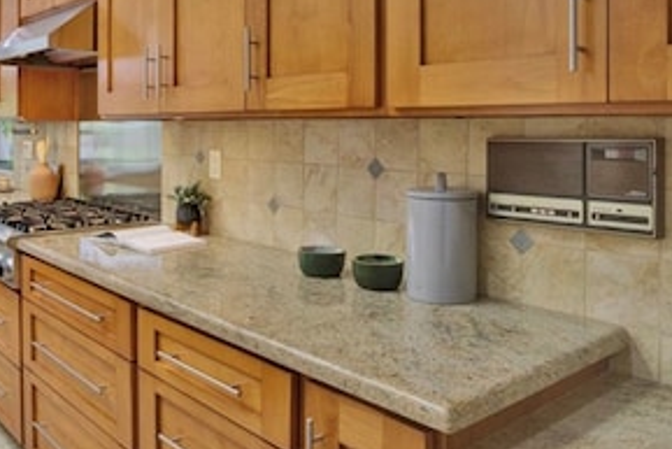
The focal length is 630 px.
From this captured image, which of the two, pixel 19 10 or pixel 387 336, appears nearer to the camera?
pixel 387 336

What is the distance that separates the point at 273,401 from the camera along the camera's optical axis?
4.37 ft

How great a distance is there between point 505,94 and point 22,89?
2627mm

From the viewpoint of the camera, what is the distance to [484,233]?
5.53 feet

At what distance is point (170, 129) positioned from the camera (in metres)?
2.59

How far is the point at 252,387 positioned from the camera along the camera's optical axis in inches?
54.2

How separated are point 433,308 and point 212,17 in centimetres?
100

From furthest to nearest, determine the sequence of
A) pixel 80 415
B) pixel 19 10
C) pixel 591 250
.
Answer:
pixel 19 10
pixel 80 415
pixel 591 250

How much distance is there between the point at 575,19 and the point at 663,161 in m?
0.45

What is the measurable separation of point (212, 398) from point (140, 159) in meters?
1.63

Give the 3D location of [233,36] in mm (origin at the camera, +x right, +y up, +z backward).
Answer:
(-294, 536, -1699)

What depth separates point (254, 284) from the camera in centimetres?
173

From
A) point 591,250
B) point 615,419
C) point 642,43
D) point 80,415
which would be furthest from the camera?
point 80,415

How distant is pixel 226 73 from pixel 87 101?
1.74 metres

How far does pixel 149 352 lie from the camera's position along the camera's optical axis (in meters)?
1.65

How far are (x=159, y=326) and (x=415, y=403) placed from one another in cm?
77

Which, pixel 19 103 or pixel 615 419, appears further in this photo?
pixel 19 103

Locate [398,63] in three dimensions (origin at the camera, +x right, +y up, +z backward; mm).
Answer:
(126, 349, -1350)

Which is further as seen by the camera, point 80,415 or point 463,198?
point 80,415

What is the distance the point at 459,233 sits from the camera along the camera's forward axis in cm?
158

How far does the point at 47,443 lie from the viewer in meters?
2.23

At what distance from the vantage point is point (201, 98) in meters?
1.81

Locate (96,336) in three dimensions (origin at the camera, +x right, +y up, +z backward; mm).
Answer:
(-727, -330, -1853)
